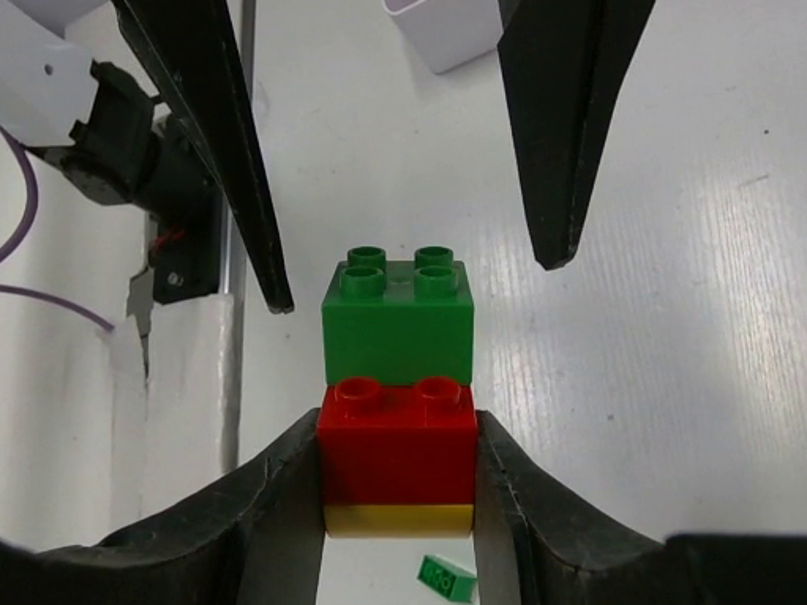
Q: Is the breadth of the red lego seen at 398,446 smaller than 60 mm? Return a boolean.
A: true
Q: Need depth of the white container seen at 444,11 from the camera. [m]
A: The camera is 0.419 m from the white container seen at 444,11.
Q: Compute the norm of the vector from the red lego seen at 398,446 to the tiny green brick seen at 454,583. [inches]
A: Estimated: 10.7 in.
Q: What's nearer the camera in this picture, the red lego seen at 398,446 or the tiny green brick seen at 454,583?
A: The nearer one is the red lego.
